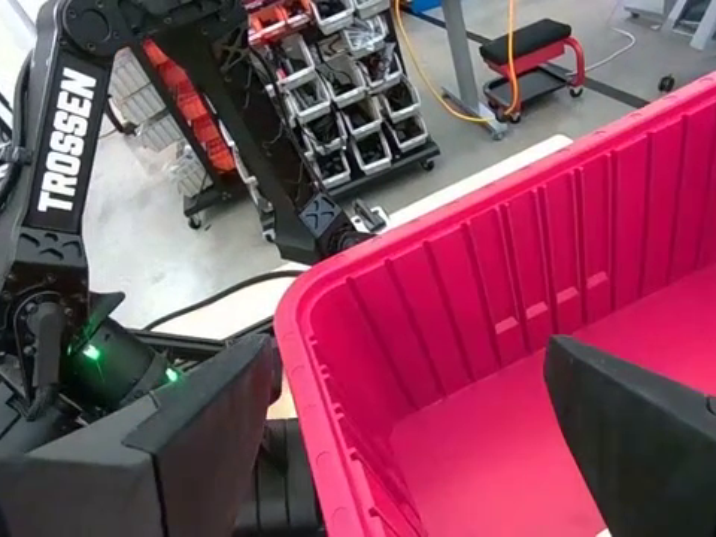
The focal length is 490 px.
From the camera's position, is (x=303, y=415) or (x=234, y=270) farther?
(x=234, y=270)

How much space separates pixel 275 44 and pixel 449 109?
42.36 inches

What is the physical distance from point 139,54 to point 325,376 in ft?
7.40

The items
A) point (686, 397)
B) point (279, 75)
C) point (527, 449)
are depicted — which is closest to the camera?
point (686, 397)

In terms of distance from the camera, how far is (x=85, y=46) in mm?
302

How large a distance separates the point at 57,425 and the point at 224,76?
11.01 inches

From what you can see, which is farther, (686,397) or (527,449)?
(527,449)

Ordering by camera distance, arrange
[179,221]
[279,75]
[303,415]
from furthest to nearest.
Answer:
1. [179,221]
2. [279,75]
3. [303,415]

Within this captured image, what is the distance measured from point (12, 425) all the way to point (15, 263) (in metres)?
0.11

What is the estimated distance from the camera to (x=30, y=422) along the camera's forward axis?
30.6 cm

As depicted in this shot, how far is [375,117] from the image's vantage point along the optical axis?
211.7cm

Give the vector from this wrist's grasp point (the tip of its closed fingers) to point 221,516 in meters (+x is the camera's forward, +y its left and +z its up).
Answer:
(-0.030, 0.033, -0.022)

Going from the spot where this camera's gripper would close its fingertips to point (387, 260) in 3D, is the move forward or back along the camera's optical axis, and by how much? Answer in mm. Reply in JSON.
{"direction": "forward", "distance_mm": 254}

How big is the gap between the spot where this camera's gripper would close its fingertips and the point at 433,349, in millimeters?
333

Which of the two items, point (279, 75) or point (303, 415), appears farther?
point (279, 75)

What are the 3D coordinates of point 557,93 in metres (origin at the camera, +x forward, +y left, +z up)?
(2.423, -1.006, 0.885)

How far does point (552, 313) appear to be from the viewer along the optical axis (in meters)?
0.45

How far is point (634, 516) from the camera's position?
0.08m

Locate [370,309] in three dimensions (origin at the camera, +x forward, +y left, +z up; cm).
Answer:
(38.2, -1.0, -3.2)

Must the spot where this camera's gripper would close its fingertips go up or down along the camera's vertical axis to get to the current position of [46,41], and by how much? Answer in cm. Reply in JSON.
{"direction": "up", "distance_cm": 16.0}

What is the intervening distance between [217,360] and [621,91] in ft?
8.71

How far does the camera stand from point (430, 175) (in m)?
2.26

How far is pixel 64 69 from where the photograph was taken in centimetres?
29.8

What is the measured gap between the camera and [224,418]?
0.08 metres

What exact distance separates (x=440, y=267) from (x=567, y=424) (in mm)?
287

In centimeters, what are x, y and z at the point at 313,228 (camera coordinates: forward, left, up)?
(47.0, 4.3, 3.8)

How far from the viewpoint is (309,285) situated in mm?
354
